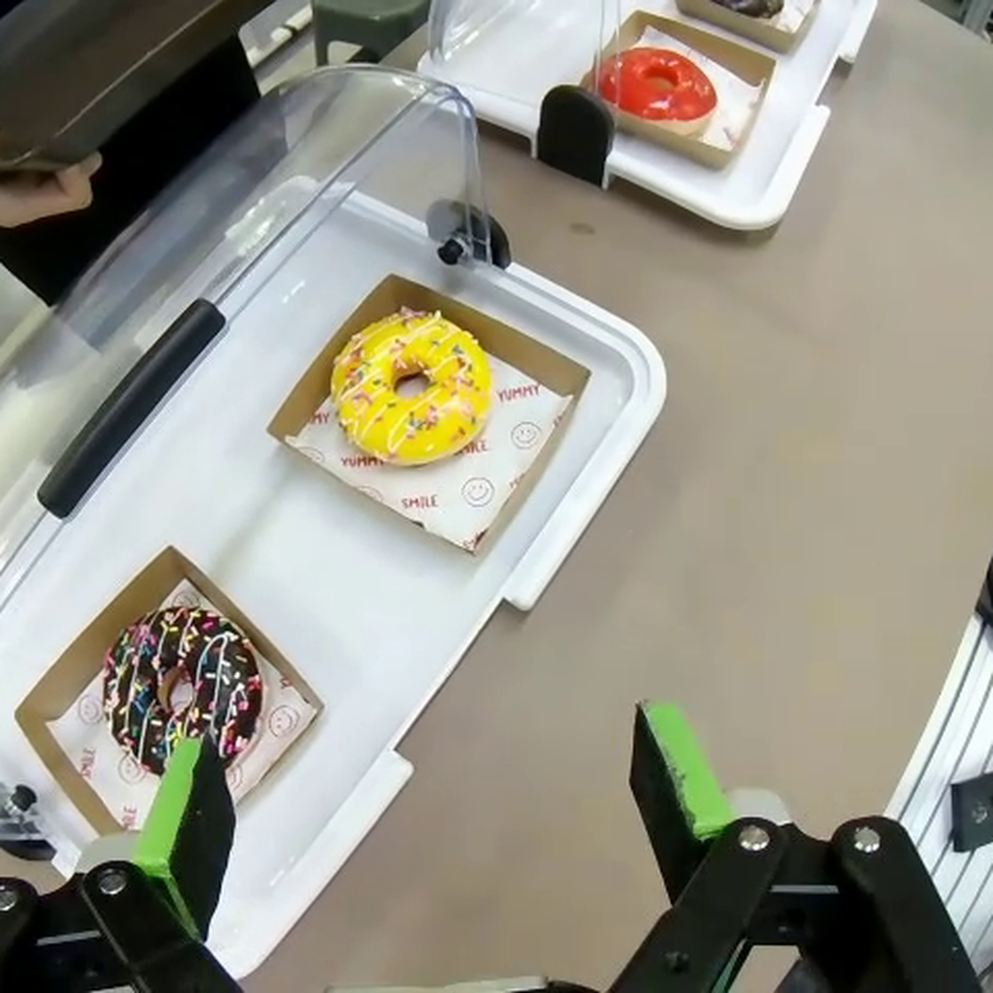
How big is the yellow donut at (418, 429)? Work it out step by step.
Physical span ≈ 9.1 cm
Edge pixels: (340, 422), (484, 355)
Apparent span = √((484 − 340)² + (422 − 355)²) = 159 px
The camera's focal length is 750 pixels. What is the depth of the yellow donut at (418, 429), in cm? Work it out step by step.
Depth = focal length × physical span / apparent span = 750 × 9.1 / 159 = 42.9 cm
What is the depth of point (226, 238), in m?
0.291
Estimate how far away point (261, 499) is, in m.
0.440
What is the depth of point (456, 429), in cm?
40.8
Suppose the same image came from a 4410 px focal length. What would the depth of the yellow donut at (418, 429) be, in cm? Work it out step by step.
Depth = focal length × physical span / apparent span = 4410 × 9.1 / 159 = 252.4 cm
